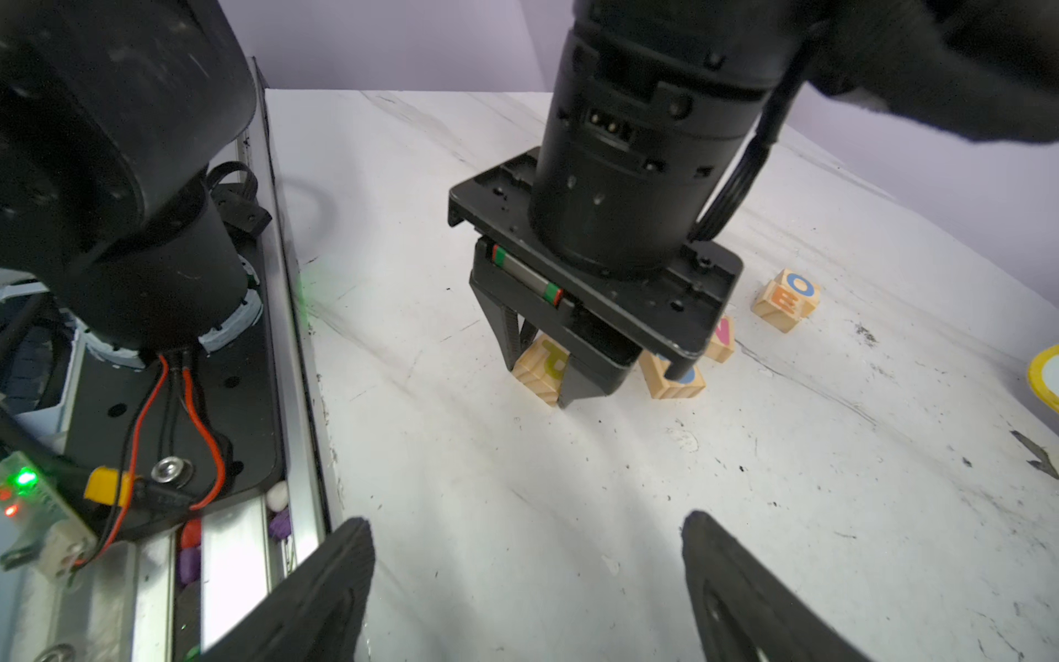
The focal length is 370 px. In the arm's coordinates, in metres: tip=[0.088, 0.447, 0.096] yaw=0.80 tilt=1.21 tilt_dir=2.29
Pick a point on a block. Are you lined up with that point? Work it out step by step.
Block: pixel (538, 368)
Where the gripper would land if lowered vertically: (488, 589)
Offset right in the picture ≈ 0.019 m
Offset up in the picture ≈ 0.092 m
Picture right, in the arm's axes = (cos(yaw), sin(yaw)) = (cos(0.80), sin(0.80)) = (0.697, 0.717)
Picture up, in the arm's axes = (-sin(yaw), cos(yaw)) = (-0.717, 0.697)
Move = offset right × picture right + offset up × picture up = 0.019 × (0.697, 0.717) + 0.092 × (-0.717, 0.697) = (-0.053, 0.078) m
New position = tip + move = (0.088, 0.447) + (-0.053, 0.078) = (0.035, 0.525) m
Length of the move = √((-0.053)² + 0.078²) = 0.094 m
Lined up (within 0.02 m)? 0.094 ≥ 0.02, so no
